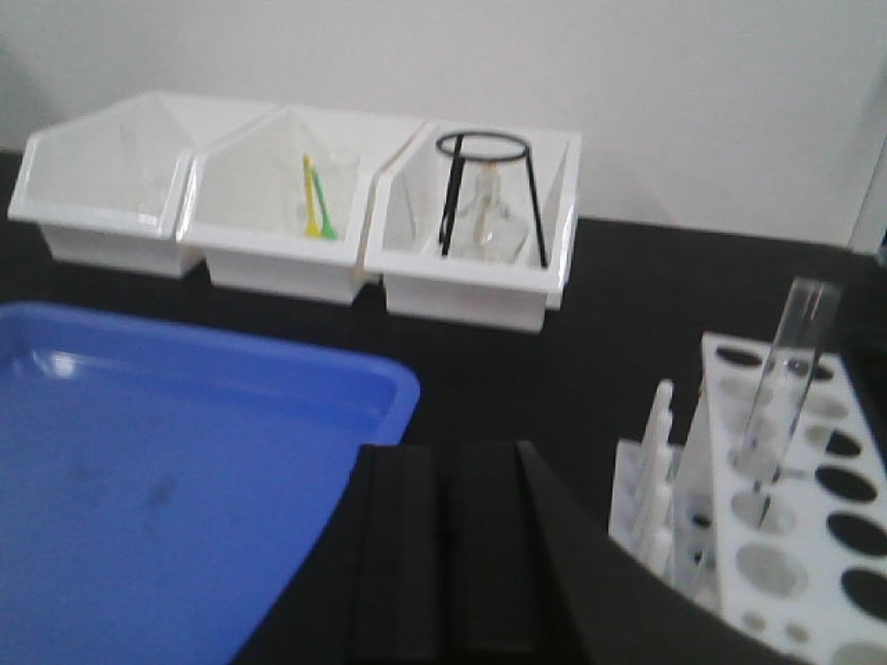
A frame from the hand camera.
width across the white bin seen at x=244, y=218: 15.5 cm.
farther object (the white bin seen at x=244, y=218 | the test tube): The white bin.
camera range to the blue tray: 41.4 cm.
